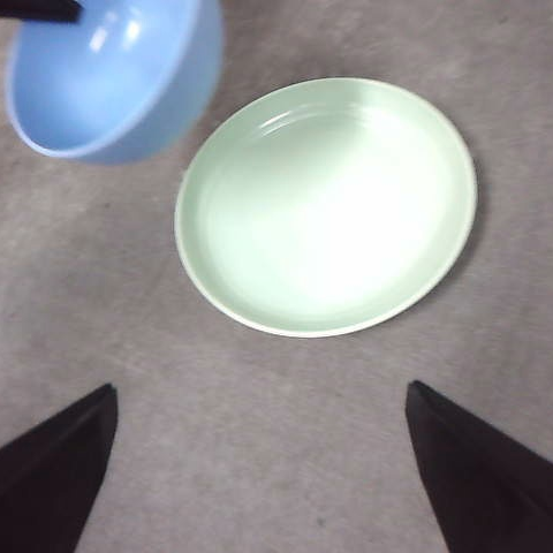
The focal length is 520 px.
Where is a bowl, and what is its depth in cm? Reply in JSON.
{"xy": [108, 75], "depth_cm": 33.6}
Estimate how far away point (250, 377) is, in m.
0.335
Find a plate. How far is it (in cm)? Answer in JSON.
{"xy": [327, 207], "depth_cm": 36.7}
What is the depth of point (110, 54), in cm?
33.7
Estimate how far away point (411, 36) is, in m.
0.421
